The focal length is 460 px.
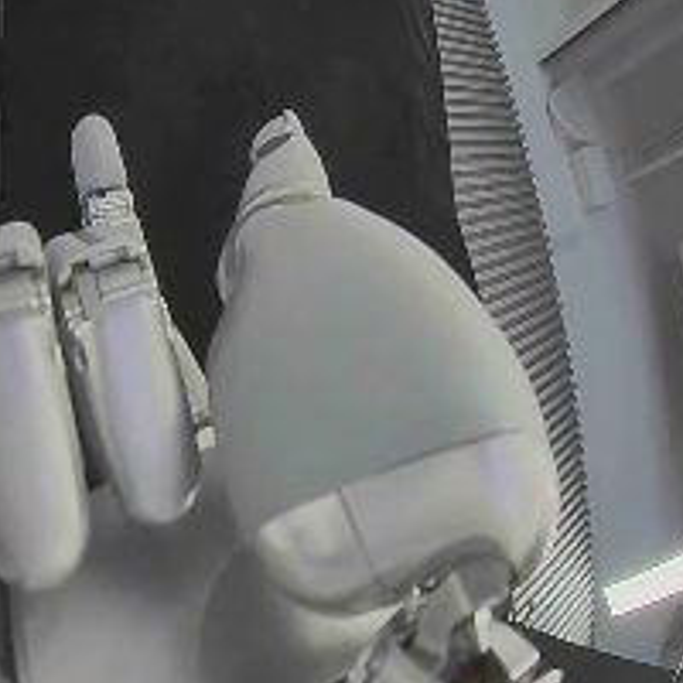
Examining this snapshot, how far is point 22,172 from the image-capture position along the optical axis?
0.653 meters

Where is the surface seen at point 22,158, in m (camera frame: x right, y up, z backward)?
(-0.562, 0.234, -0.651)

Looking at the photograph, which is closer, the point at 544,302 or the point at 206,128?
the point at 206,128

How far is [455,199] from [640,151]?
1.444m

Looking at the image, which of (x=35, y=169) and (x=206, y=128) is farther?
(x=206, y=128)

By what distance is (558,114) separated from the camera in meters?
1.832

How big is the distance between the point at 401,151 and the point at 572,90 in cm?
127.9

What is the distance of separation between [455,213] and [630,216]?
4.581ft

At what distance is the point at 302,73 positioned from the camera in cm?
101.9

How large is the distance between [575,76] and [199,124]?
194.0 cm

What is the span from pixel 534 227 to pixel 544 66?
0.678 m

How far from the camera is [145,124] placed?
0.789m

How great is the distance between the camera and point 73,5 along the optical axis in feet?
2.216

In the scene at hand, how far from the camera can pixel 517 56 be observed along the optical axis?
1.714 m

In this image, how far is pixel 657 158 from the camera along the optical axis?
2.009 m

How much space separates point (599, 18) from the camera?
169.2 cm

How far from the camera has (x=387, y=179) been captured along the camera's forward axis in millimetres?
1198

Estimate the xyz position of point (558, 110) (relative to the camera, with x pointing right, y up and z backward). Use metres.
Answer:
(0.991, 0.743, -1.838)

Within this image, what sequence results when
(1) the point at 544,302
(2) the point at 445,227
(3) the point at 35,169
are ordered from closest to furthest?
(3) the point at 35,169 < (2) the point at 445,227 < (1) the point at 544,302

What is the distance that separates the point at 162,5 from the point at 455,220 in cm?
96.7

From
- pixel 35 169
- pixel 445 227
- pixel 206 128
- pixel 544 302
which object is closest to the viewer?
pixel 35 169

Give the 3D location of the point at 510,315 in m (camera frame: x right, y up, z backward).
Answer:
(0.566, 0.048, -1.532)
